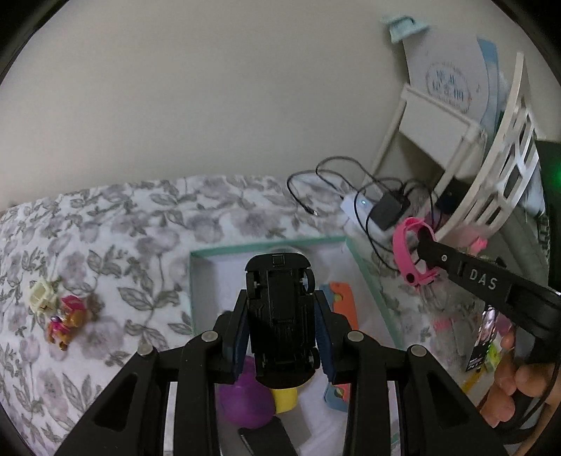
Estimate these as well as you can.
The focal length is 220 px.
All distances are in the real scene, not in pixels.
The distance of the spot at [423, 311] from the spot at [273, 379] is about 31.7 cm.
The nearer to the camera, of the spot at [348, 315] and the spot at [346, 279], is the spot at [348, 315].
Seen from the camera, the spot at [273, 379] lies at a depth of 9.3 cm.
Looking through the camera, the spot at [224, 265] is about 27.7 cm away.
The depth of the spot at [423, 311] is 28.9 cm.
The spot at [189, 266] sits 23.7 cm from the camera.
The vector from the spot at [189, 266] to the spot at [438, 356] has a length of 39.0 cm.
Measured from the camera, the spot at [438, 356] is 23.6 cm away.
